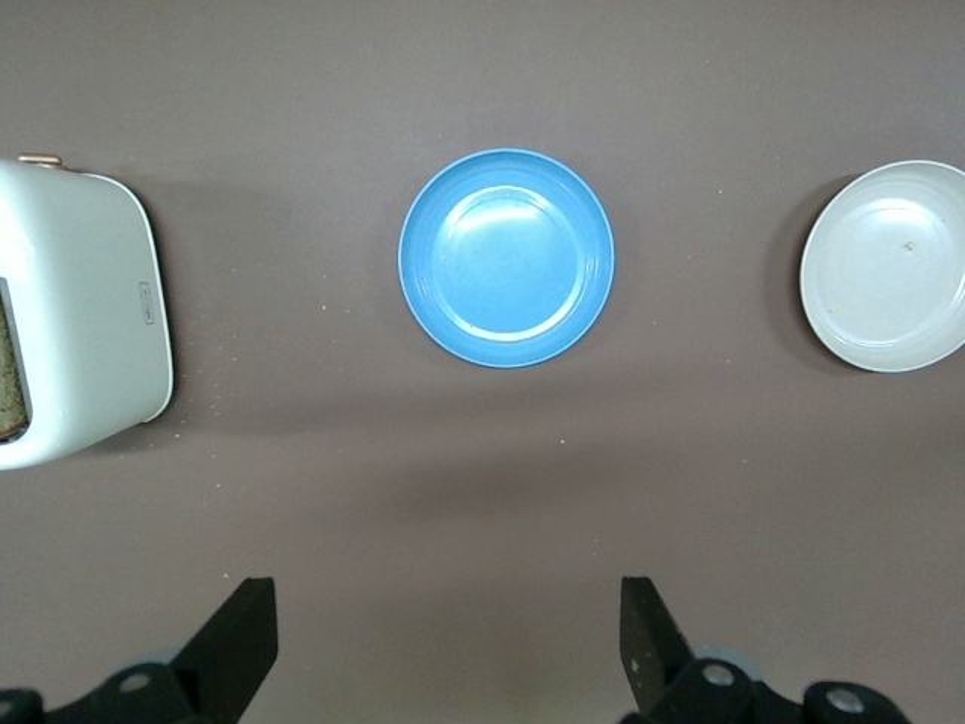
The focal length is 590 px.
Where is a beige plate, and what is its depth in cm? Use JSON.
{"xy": [885, 266], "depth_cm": 56.4}
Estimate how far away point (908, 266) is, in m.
0.564
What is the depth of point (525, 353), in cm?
56.6
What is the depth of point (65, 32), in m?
0.515
